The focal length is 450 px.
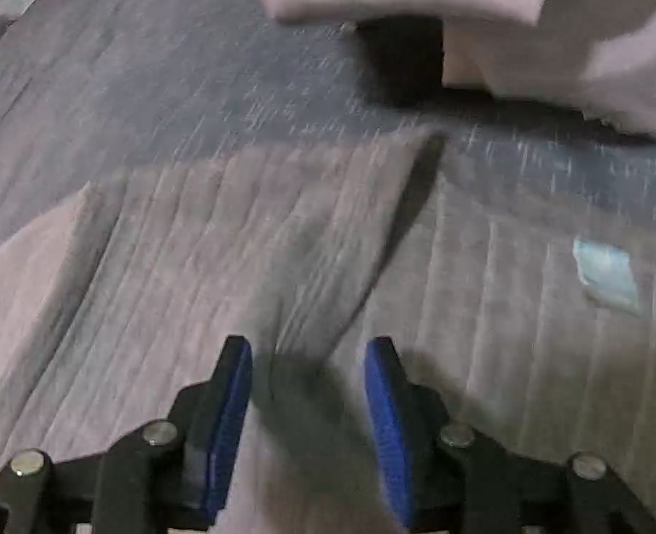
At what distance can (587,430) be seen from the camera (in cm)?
9.8

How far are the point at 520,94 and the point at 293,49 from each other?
0.120 m

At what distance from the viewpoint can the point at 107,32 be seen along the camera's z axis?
0.346 m

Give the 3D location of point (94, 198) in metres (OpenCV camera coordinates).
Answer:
(-0.118, -0.033, 0.202)

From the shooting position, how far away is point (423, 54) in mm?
173

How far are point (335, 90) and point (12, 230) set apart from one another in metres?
0.241

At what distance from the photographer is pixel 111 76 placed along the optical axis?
29.0 cm

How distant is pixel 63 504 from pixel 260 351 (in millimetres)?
80

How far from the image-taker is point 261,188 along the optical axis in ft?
0.562

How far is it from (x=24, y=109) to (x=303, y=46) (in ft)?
1.080

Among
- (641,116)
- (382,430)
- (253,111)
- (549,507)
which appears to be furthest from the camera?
(253,111)

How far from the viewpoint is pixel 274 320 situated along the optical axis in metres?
0.140

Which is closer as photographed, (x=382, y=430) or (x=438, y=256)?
(x=382, y=430)

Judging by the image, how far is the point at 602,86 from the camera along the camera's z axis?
126mm

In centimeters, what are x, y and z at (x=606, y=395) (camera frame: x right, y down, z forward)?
(7.5, 3.6, 10.0)

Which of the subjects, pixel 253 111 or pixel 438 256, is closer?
pixel 438 256

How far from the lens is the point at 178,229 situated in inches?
7.18

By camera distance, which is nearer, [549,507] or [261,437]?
[549,507]

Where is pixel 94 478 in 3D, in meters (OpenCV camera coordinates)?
(-0.044, 0.042, 0.070)

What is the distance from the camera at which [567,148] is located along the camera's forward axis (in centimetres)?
13.0

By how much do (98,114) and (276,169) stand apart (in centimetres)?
18.3

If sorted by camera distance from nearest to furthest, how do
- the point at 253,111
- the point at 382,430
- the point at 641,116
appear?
the point at 382,430
the point at 641,116
the point at 253,111

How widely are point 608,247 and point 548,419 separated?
0.053 m
